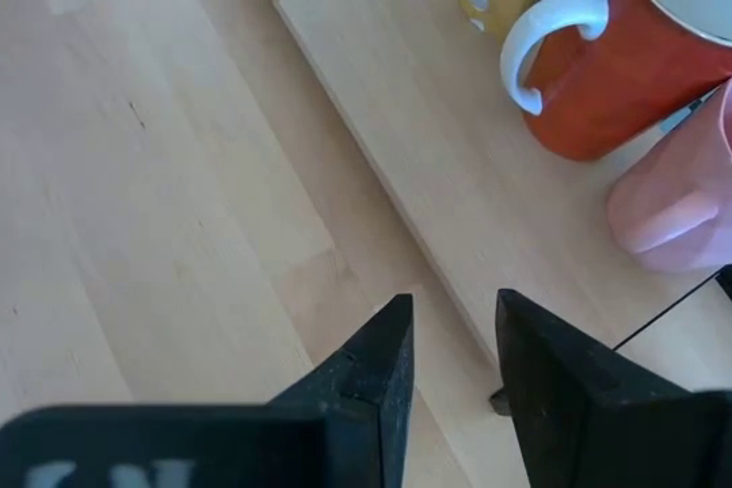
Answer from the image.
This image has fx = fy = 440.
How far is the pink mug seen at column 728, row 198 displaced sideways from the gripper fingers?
Approximately 0.130 metres to the right.
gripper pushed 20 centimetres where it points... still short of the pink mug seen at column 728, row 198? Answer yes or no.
No
